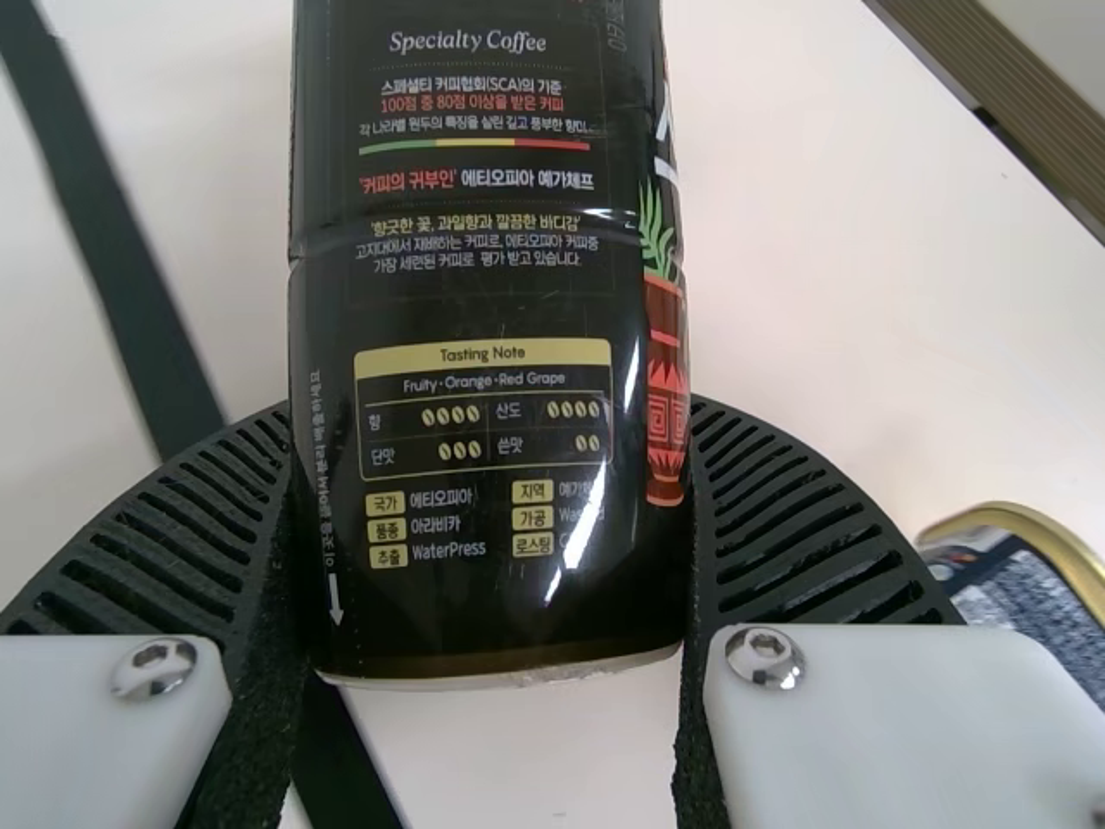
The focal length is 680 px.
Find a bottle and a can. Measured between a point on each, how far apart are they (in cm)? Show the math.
Bottle: pixel (465, 311), depth ≈ 8.6 cm
Can: pixel (1021, 570), depth ≈ 14.1 cm
Difference in the image plane ≈ 11.9 cm
Depth difference = 14.1 - 8.6 = 5.5 cm
Straight-line distance = √(difference in the image plane² + depth difference²) = √(11.9² + 5.5²) = 13.1 cm
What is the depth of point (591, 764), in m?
0.170
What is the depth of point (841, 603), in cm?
7.6
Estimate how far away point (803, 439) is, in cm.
21.2
